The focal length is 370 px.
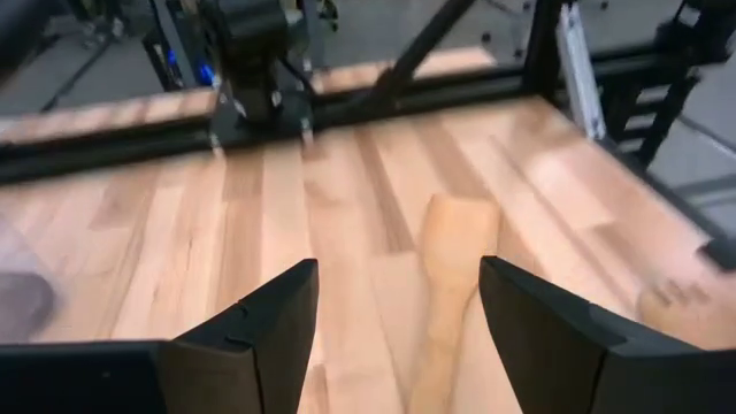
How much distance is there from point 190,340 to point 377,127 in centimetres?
43.2

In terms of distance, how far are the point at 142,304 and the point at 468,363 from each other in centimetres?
25.7

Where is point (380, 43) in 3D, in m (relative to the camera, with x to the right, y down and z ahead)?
(0.079, -1.370, 3.033)

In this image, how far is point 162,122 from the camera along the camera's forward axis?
1.590 feet

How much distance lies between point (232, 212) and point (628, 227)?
0.364m

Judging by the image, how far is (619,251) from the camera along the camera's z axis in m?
0.299

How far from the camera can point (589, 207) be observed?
1.107ft

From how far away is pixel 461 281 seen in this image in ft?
0.954

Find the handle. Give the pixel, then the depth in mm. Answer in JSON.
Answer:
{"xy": [428, 345], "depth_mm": 255}

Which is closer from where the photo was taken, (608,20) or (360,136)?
(360,136)

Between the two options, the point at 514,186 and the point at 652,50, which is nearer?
the point at 514,186

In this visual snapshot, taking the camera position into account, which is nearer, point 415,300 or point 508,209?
point 415,300

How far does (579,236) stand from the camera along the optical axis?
31.4 centimetres

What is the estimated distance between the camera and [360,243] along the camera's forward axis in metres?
0.329

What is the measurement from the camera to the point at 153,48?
6.776ft

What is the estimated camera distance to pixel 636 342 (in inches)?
2.38

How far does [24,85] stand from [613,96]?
161.01 inches

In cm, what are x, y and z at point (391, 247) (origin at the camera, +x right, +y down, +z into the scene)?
(1.8, 3.2, 32.3)
